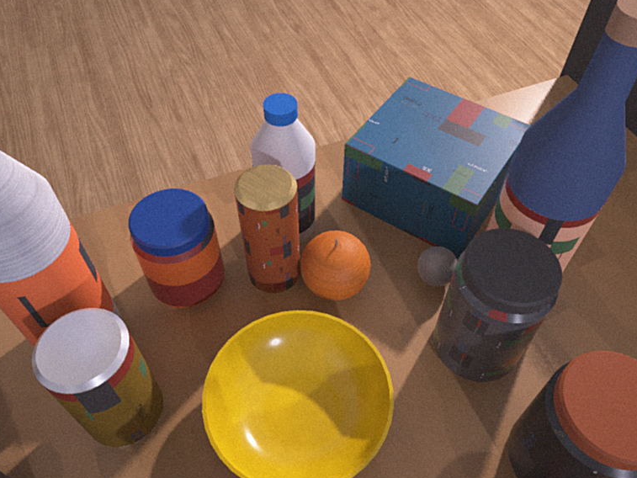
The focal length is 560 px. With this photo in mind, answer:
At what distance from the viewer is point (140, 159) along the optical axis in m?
1.809

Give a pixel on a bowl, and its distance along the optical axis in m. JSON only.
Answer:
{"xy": [297, 402], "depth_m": 0.488}

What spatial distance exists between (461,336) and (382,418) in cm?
9.3

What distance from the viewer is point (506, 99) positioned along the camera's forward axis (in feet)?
2.460

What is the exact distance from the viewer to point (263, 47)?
86.26 inches

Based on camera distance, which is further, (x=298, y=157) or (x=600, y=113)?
(x=298, y=157)

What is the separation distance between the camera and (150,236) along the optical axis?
1.573 ft

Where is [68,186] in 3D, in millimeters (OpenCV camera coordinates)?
(-773, -163, 1736)

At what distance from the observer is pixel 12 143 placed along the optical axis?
6.080ft

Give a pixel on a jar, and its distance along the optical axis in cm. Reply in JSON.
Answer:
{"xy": [177, 247], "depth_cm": 47.7}

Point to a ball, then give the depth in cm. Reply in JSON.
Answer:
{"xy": [437, 266], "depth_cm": 53.9}

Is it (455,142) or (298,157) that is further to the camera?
(455,142)

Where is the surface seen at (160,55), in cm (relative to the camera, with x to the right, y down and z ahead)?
(-60.7, -70.6, 215.8)

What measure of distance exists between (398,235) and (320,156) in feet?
0.488

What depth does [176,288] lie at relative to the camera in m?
0.517

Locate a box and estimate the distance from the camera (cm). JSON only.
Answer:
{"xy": [431, 164], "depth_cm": 55.2}

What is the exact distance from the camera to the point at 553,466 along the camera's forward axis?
39.3 centimetres

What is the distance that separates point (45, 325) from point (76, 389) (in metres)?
0.089

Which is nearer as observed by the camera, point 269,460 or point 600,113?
point 600,113

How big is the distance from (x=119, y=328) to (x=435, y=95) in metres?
0.413

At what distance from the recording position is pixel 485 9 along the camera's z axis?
236.4 centimetres
